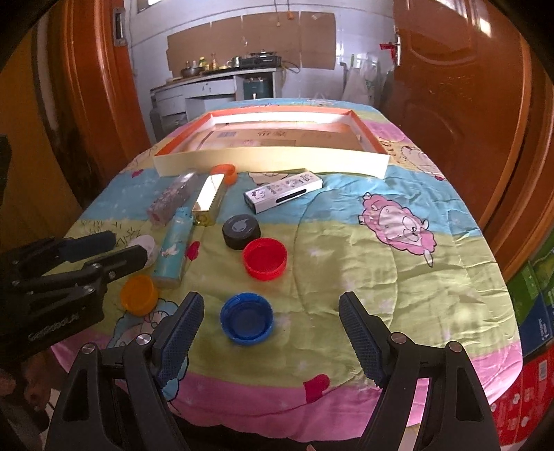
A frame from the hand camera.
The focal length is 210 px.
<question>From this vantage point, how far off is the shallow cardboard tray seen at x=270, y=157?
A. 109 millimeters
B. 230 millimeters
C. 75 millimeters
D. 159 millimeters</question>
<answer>B. 230 millimeters</answer>
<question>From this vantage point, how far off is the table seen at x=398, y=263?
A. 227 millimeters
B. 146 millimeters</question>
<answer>B. 146 millimeters</answer>
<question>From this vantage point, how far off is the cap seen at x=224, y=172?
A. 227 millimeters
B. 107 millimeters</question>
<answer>A. 227 millimeters</answer>
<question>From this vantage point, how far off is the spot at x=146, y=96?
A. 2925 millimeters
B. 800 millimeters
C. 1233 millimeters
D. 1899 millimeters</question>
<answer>D. 1899 millimeters</answer>
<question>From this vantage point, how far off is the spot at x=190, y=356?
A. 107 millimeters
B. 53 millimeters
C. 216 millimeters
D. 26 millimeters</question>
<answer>A. 107 millimeters</answer>
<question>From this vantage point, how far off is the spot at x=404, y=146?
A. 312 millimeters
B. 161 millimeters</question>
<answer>A. 312 millimeters</answer>
